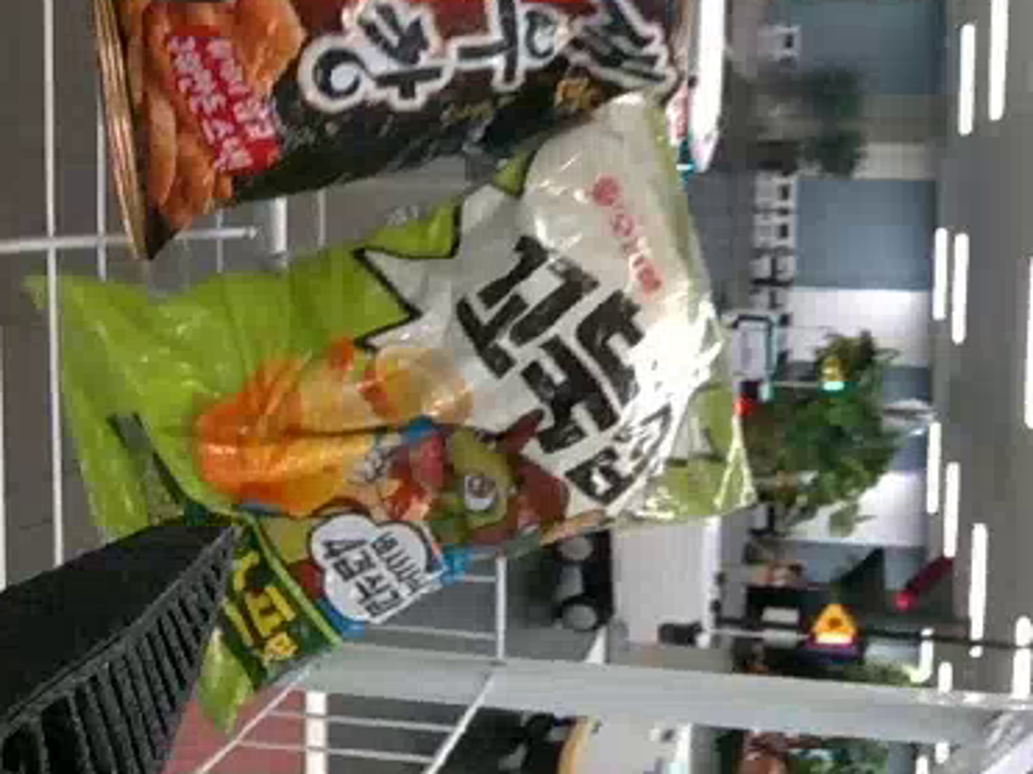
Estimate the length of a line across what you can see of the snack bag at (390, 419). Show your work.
Physical size ≈ 21.4 cm
Endpoints: (95, 515), (713, 315)
Size in pixels = √((713 − 95)² + (515 − 315)²) = 650 px
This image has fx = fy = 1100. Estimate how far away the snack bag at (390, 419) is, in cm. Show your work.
Depth = focal length × physical size / size in pixels = 1100 × 21.4 / 650 = 36.2 cm
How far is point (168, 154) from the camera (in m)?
0.35
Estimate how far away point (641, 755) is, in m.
4.01
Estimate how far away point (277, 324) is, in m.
0.37
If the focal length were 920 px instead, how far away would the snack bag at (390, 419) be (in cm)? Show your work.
Depth = focal length × physical size / size in pixels = 920 × 21.4 / 650 = 30.3 cm
